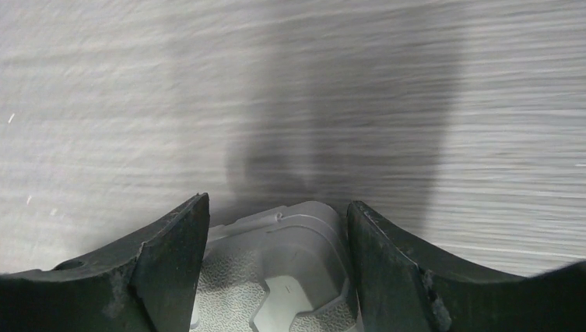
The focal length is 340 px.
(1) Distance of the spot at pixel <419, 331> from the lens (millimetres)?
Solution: 72
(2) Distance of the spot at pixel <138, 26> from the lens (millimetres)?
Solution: 154
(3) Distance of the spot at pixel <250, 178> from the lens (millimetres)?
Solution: 166
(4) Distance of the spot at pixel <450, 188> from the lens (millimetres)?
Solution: 140
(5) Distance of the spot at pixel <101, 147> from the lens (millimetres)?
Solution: 187
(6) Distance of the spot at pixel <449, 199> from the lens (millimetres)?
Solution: 142
